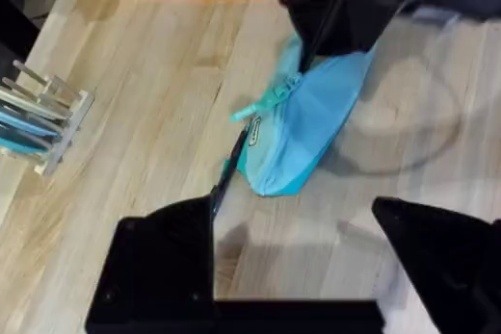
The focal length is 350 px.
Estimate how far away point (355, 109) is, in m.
0.405
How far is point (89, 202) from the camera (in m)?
0.450
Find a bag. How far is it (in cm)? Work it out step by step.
Location: (302, 109)
Edges: (248, 180), (328, 57)
Apparent span = √((328 − 248)² + (180 − 57)²) = 147 px
True span ≈ 14.3 cm
Depth = focal length × true span ÷ apparent span = 350 × 14.3 ÷ 147 = 34.0 cm
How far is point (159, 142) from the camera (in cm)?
45.0
